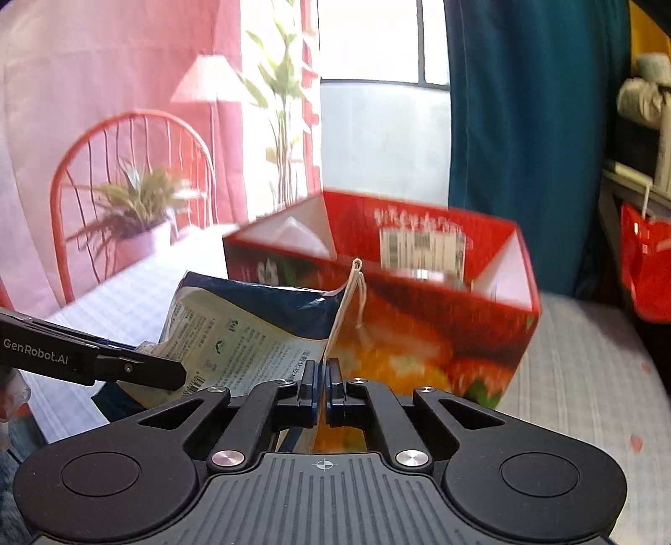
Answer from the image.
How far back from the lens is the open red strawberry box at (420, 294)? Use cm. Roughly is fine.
24 cm
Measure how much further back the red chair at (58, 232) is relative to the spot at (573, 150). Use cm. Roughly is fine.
7 cm
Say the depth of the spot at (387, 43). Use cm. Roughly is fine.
160 cm
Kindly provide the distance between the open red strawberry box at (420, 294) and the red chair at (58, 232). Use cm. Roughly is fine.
58 cm
